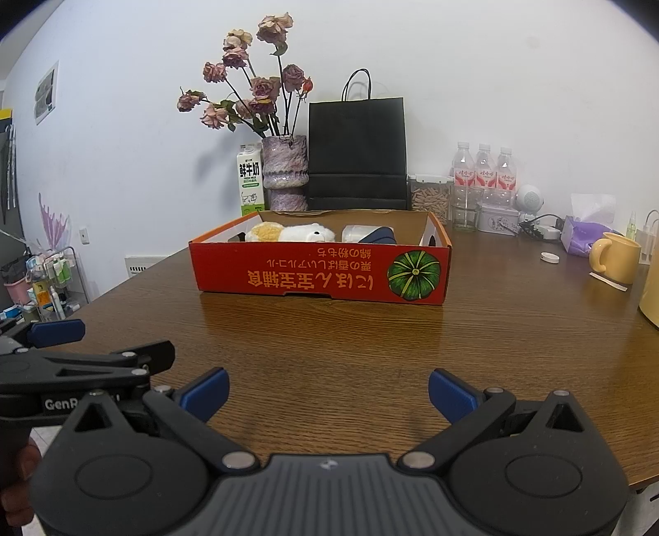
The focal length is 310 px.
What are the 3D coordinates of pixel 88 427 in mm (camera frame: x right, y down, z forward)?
(-69, 37, 61)

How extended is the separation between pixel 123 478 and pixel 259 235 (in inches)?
14.81

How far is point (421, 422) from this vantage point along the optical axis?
0.194 meters

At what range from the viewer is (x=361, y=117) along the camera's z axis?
2.201ft

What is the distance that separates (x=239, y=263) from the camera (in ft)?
1.213

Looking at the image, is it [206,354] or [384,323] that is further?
[384,323]

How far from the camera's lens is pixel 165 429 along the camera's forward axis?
0.065 metres

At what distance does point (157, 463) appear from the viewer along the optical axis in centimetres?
4.8

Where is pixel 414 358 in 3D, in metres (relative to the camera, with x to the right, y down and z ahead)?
(0.074, 0.053, 0.262)

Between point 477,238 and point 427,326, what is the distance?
421mm

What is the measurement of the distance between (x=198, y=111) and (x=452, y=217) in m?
0.913

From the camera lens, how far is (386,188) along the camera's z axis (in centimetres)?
72.7

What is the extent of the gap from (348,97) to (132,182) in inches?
37.75

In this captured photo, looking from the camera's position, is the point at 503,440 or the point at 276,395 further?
the point at 276,395

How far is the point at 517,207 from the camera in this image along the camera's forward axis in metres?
0.705

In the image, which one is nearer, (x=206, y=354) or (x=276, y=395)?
(x=276, y=395)

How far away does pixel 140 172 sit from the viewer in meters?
1.022

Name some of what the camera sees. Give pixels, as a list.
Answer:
- pale container (356, 233)
